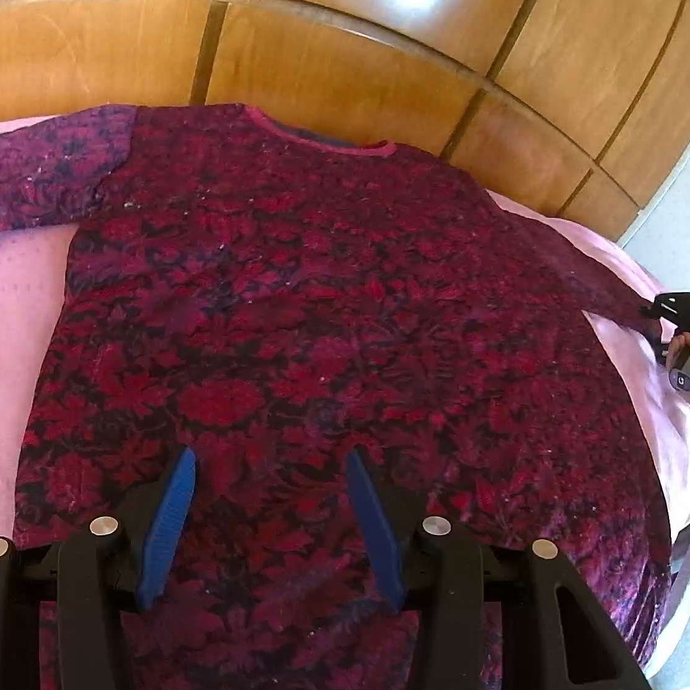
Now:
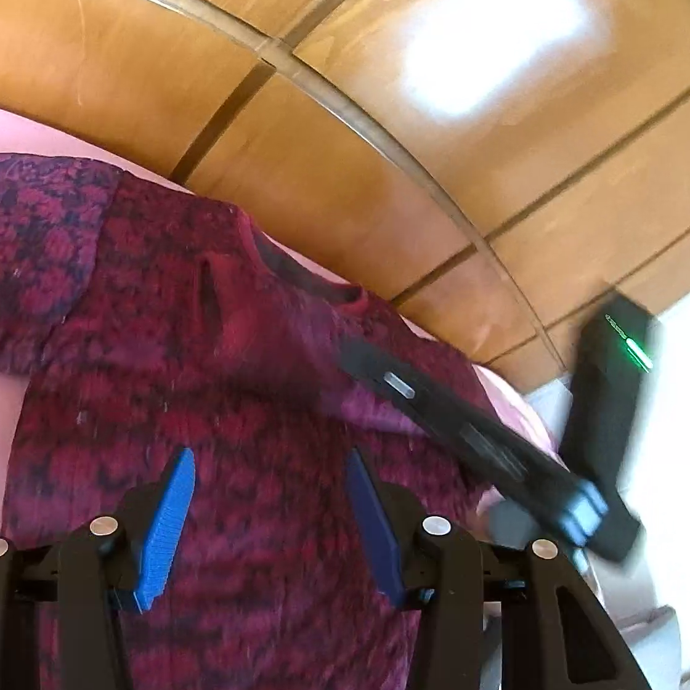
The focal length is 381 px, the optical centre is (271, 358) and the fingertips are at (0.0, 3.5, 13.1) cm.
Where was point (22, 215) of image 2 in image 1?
[64, 140]
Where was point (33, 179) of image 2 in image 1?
[66, 124]
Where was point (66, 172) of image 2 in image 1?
[90, 114]
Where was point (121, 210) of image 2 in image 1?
[143, 121]
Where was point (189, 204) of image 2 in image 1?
[200, 110]
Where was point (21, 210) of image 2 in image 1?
[62, 139]
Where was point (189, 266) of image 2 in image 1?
[210, 138]
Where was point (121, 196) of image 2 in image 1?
[141, 115]
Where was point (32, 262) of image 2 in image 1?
[79, 152]
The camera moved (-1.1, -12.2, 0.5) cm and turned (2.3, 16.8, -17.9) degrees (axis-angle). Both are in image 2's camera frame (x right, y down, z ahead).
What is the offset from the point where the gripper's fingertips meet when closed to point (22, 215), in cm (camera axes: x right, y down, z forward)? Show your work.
Match in image 1: (64, 140)
Lens distortion: too large to triangulate
Depth ≈ 17.4 cm
Right of the camera ≈ -14.4 cm
Down from the camera ≈ -8.3 cm
Offset = (right, down, depth) - fingertips = (-14.4, -8.3, 17.4) - (0.0, 3.5, 13.1) = (-14.4, -11.8, 4.3) cm
Is that point where the fingertips would close? no
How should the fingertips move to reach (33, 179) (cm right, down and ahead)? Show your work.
Match in image 1: (66, 124)
Lens distortion: too large to triangulate
Depth ≈ 18.9 cm
Right of the camera ≈ -15.3 cm
Down from the camera ≈ -11.5 cm
Offset = (right, down, depth) - fingertips = (-15.3, -11.5, 18.9) - (0.0, 3.5, 13.1) = (-15.3, -15.0, 5.8) cm
Is that point where the fingertips would close? no
